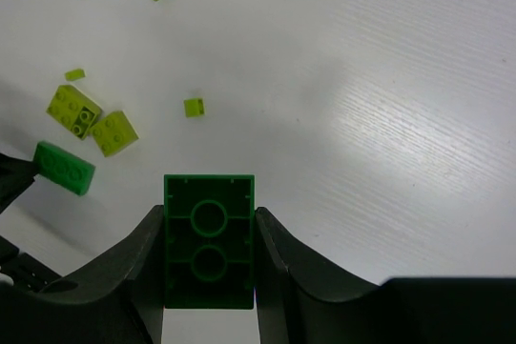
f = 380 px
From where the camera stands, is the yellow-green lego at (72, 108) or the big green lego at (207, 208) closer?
I'd say the big green lego.
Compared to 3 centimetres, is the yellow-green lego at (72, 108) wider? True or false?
True
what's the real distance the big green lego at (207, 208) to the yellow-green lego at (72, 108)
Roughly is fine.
Looks like 11 inches.
